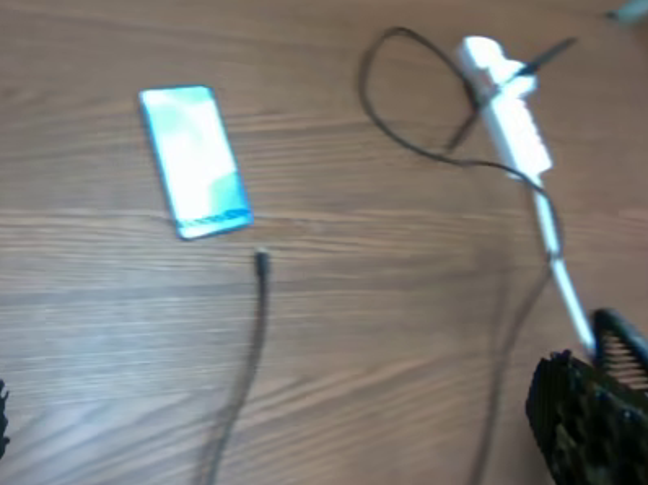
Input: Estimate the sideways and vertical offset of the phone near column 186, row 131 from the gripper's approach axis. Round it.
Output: Left by 0.07 m / down by 0.10 m.
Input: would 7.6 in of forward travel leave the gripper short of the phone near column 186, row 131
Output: Yes.
